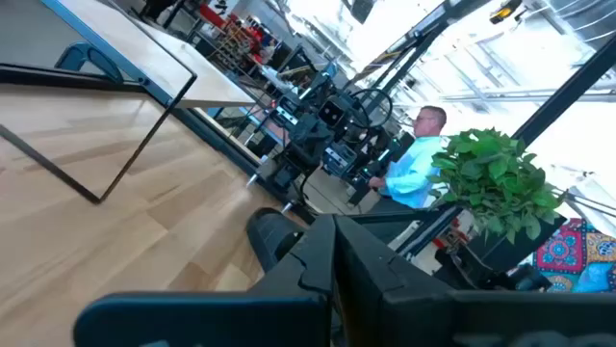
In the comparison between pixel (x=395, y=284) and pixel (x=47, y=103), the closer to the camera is pixel (x=395, y=284).
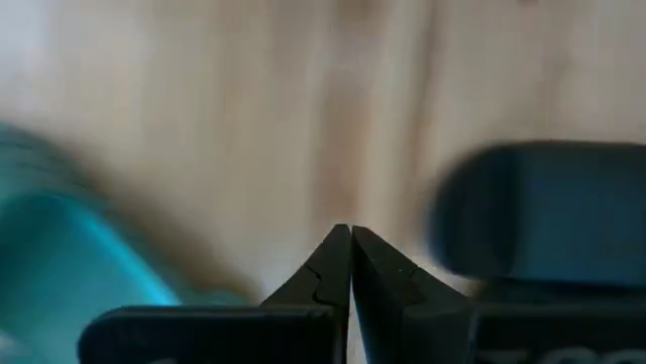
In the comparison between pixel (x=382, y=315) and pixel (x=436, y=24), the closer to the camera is pixel (x=382, y=315).
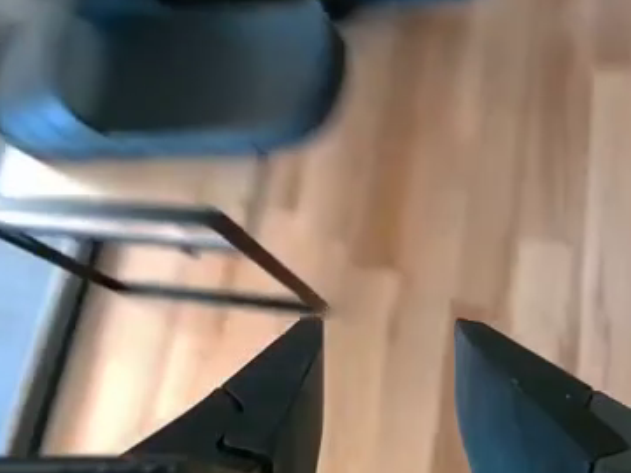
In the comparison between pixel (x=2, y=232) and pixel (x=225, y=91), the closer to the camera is pixel (x=225, y=91).
